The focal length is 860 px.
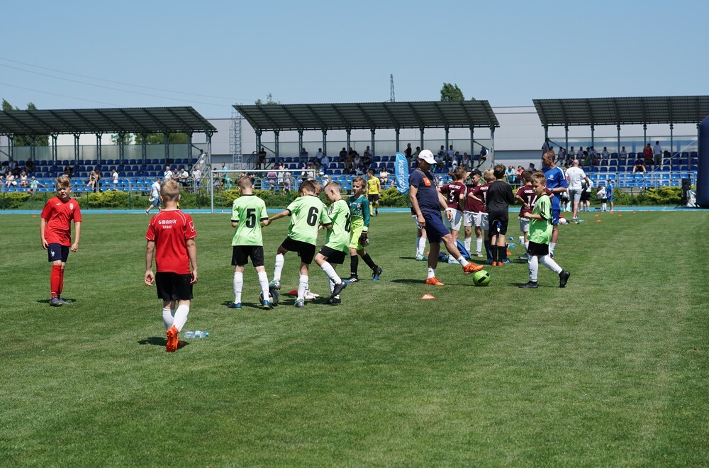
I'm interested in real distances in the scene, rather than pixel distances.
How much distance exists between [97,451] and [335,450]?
1565 mm

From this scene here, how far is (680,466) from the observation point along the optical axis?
5.31 m

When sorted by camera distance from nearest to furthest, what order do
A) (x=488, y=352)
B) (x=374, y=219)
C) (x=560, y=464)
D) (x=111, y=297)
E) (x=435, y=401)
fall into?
(x=560, y=464) < (x=435, y=401) < (x=488, y=352) < (x=111, y=297) < (x=374, y=219)

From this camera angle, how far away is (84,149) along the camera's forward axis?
6262 centimetres

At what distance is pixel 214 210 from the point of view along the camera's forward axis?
43188 millimetres

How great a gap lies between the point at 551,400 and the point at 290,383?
2186mm

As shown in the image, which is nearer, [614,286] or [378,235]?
[614,286]

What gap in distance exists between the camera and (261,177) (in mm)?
47406

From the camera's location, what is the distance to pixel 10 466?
536 cm

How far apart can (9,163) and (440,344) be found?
2335 inches

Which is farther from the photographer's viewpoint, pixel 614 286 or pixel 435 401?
pixel 614 286

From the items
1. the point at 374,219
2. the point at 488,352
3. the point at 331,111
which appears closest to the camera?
the point at 488,352

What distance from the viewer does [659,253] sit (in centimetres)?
1831

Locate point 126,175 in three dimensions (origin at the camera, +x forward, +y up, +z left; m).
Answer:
(59.03, 4.01, 15.63)

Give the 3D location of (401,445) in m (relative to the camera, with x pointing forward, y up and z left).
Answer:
(5.73, -1.41, -0.31)

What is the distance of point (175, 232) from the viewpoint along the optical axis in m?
8.95

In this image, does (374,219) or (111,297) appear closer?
(111,297)

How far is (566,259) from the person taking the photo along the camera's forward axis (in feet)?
56.3

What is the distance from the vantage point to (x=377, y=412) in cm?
650

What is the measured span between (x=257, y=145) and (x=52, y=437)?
52.6m

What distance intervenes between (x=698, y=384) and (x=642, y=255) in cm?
1113

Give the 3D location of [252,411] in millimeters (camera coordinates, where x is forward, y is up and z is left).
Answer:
(6523, -1346, 771)

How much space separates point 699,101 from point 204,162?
31.2 m
